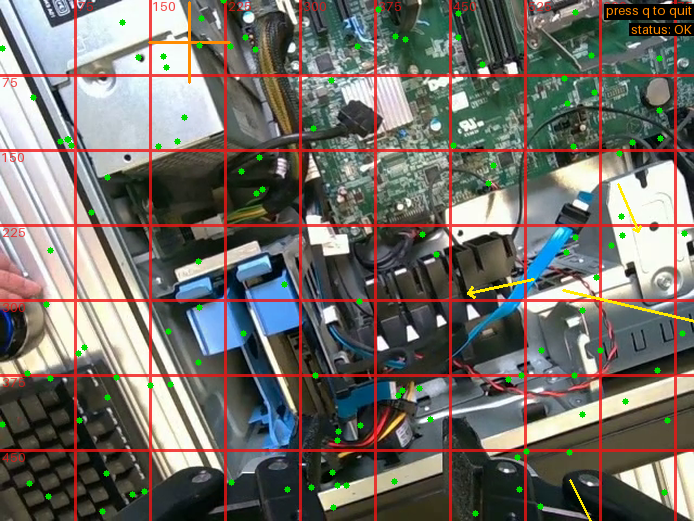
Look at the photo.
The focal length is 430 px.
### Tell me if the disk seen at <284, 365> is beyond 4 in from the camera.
yes

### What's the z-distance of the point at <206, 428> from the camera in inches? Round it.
9 in

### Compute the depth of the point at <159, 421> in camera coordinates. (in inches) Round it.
16 in

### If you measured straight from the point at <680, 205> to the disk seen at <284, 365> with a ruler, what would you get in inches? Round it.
10 in

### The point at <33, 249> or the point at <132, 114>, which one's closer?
the point at <132, 114>

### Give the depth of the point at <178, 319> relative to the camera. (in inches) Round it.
9 in

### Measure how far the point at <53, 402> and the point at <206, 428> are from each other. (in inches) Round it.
9 in

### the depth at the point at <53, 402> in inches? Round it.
14 in

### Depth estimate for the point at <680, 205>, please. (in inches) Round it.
10 in

